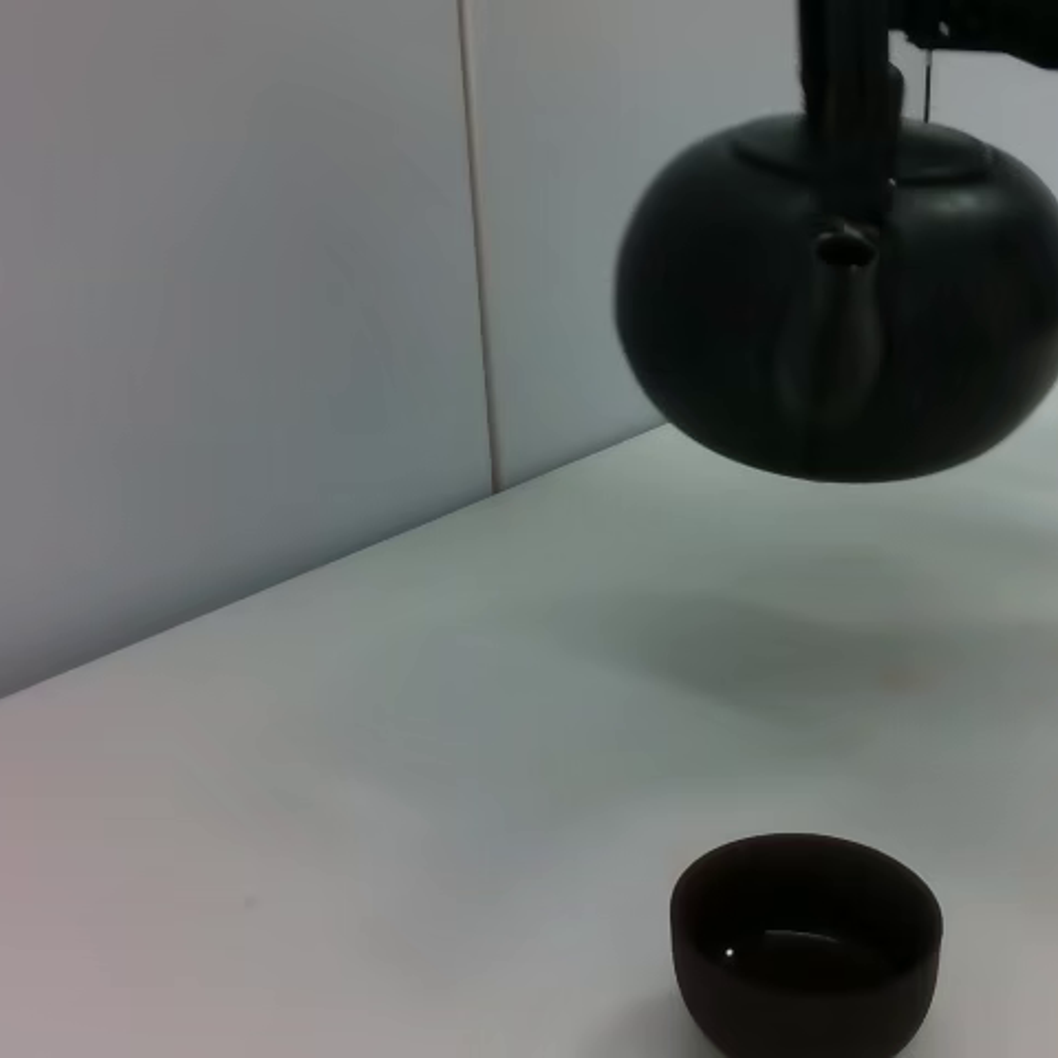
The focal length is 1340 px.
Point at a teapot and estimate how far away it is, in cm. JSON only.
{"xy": [849, 285], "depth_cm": 31.7}
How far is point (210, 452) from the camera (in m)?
0.479
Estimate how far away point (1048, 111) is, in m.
0.782
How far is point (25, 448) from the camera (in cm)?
42.7
